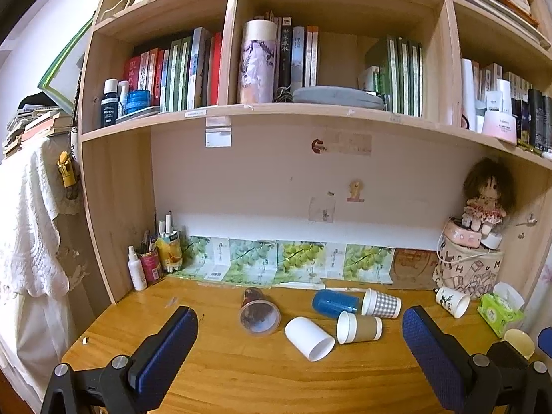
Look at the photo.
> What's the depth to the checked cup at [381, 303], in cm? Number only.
54.2
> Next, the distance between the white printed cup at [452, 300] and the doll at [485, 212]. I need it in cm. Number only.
27.1
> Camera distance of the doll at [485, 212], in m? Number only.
0.548
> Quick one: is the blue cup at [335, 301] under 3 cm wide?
nope
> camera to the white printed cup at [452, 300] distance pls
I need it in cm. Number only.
54.2
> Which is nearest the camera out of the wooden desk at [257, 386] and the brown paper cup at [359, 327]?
wooden desk
